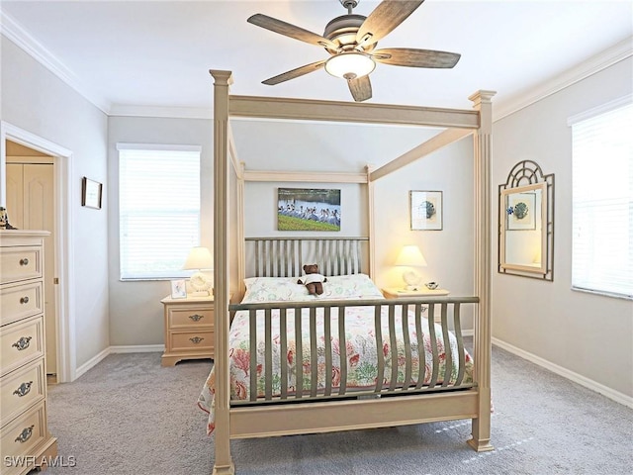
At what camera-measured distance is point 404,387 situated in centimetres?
220

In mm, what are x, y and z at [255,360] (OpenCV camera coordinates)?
(-340, 688, 2051)

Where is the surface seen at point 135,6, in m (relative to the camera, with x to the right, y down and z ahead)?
(-1.13, -1.44, 2.29)

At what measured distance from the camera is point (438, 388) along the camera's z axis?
2.22m

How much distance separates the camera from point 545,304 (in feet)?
11.8

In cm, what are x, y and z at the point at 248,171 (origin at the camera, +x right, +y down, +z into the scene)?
(-78, -75, 421)

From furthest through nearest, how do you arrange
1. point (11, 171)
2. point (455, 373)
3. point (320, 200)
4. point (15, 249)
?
1. point (320, 200)
2. point (11, 171)
3. point (455, 373)
4. point (15, 249)

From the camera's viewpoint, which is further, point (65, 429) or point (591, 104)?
point (591, 104)

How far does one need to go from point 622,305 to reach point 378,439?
2.16 m

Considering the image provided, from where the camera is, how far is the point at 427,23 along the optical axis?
2475mm

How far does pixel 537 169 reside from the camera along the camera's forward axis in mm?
3662

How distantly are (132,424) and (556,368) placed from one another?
3618 mm

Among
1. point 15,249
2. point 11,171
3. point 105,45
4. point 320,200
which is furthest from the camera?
point 320,200

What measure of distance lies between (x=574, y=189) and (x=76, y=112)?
180 inches

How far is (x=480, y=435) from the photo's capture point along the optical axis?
7.24ft

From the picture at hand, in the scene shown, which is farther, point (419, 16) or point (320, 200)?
point (320, 200)

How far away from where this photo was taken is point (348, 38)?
1.97m

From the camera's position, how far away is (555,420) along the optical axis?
8.34 ft

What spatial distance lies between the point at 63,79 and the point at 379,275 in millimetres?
3739

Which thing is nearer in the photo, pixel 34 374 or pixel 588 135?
pixel 34 374

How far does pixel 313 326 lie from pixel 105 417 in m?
1.76

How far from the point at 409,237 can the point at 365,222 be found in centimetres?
62

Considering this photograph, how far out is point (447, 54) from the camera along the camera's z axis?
2.01m
